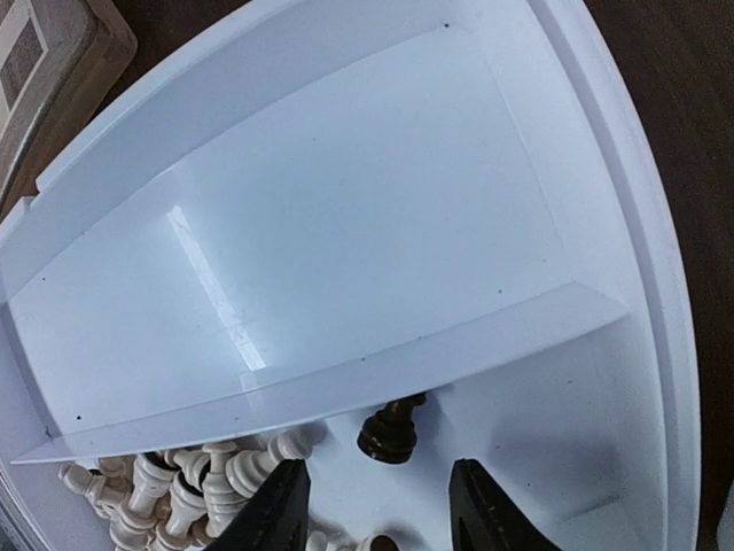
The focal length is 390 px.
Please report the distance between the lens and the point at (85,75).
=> Roughly 3.9 inches.
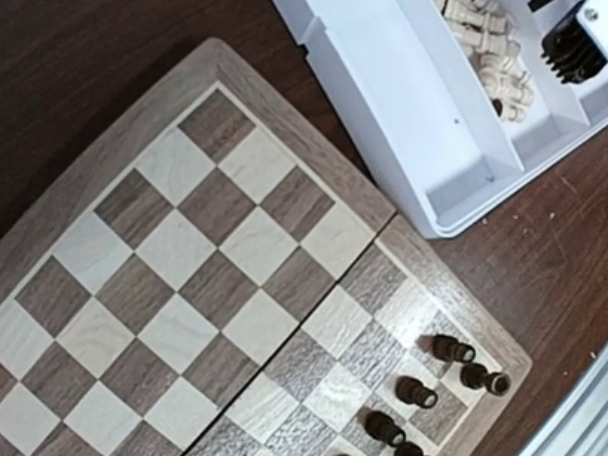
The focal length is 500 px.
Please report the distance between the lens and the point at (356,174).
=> Roughly 10.8 inches.
